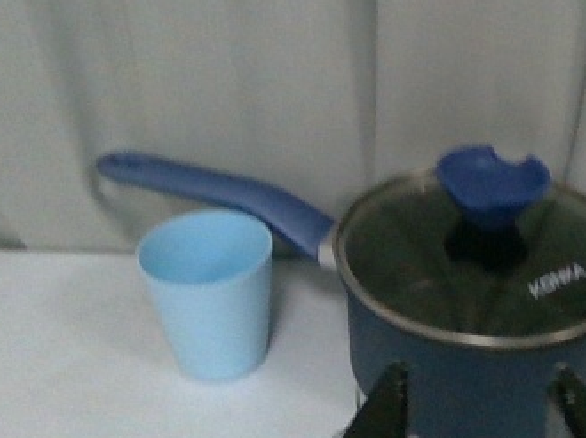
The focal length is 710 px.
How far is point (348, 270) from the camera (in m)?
0.383
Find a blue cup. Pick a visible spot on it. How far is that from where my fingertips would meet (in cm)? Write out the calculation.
Where the fingertips would meet: pixel (461, 368), depth ≈ 10.2 cm
Blue cup: pixel (205, 261), depth ≈ 44.2 cm
Ahead = object depth − fingertip depth = 44.2 − 10.2 = 34.0 cm
Right of the fingertips ≈ -13.0 cm
Down from the fingertips ≈ 0.5 cm
Total distance = √(ahead² + right² + down²) = √(34.0² + (-13.0)² + 0.5²) = 36.4 cm
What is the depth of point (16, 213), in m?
0.499
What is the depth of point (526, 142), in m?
0.455
